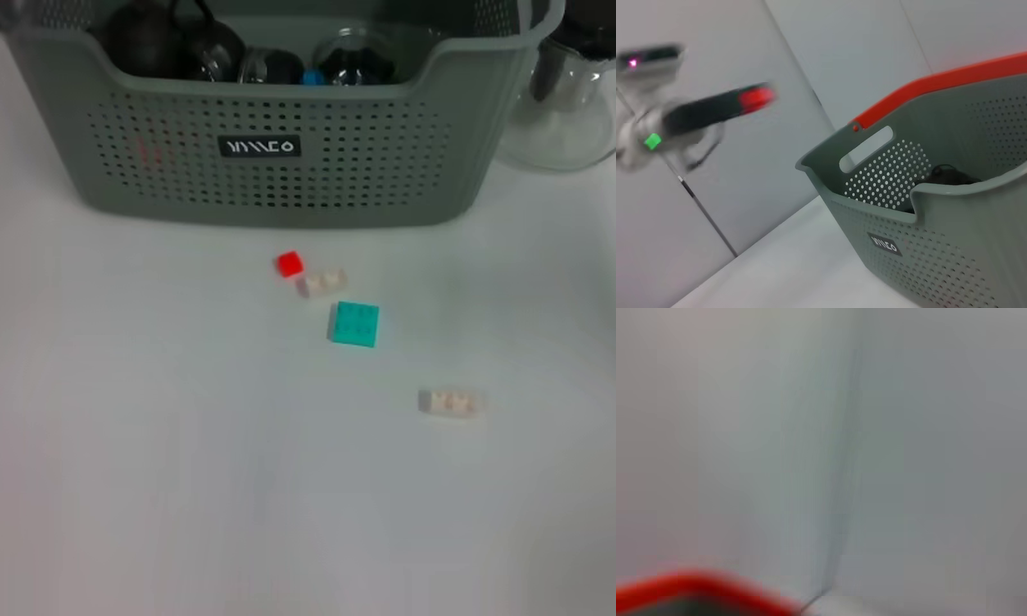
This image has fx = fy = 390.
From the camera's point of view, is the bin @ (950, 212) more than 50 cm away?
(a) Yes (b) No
b

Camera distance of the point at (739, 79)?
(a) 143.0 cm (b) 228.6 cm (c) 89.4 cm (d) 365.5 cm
c

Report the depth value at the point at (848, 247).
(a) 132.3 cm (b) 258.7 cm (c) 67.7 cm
c

